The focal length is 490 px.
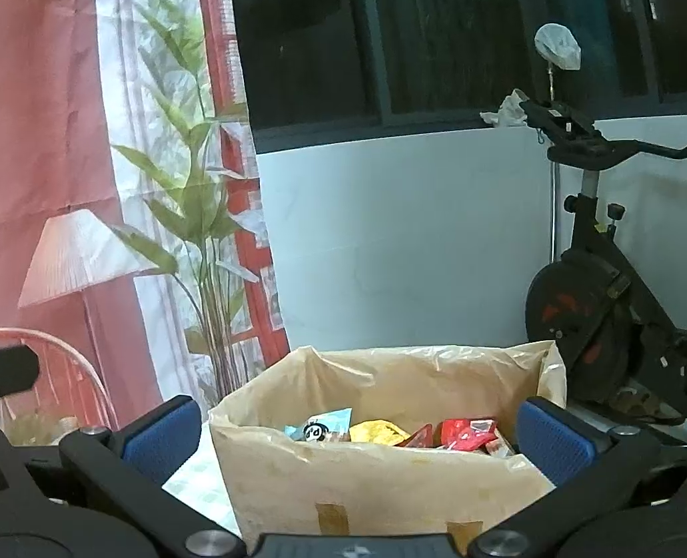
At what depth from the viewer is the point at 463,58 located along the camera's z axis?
1724mm

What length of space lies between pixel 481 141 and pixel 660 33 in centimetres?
76.9

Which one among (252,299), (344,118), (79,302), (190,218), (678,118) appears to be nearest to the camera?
(79,302)

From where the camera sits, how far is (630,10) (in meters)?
1.376

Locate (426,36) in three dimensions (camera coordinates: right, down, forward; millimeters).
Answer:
(306, -901, 1674)

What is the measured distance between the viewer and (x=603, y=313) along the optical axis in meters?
1.312

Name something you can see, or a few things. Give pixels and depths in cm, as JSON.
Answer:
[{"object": "box", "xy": [380, 477], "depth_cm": 34.0}]

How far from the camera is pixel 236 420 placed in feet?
1.468

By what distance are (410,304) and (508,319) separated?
423mm

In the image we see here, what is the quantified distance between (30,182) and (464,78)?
1.573 meters

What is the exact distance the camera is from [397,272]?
61.26 inches

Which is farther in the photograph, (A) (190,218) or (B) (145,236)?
(A) (190,218)

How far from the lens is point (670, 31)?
121.5cm

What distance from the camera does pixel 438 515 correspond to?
0.333 meters

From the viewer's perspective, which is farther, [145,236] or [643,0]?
[643,0]

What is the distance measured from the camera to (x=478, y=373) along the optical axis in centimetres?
50.0

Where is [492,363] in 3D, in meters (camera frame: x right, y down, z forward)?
(0.153, 0.087, 0.491)

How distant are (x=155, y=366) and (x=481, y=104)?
150.5 centimetres
